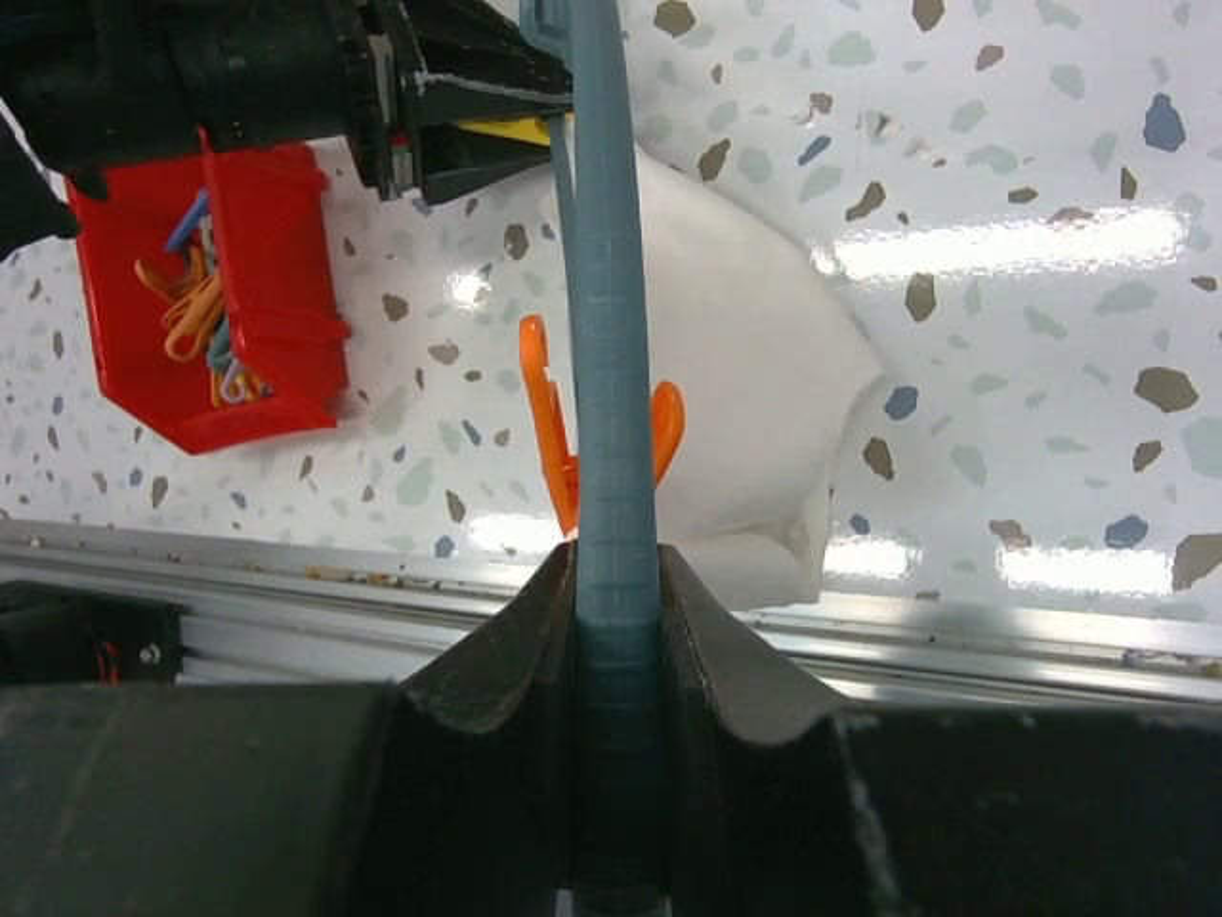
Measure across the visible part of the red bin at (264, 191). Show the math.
Real size ≈ 13.3 cm
Edges: (90, 319), (331, 280)
Size in the image = √((331 - 90)² + (319 - 280)²) = 244 px
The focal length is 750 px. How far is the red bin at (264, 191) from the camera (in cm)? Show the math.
Depth = focal length · real size / size in the image = 750 · 13.3 / 244 = 40.9 cm
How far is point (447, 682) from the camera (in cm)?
7.9
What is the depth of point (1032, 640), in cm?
31.6
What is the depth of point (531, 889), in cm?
7.3
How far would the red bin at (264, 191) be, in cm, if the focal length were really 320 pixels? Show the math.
Depth = focal length · real size / size in the image = 320 · 13.3 / 244 = 17.4 cm
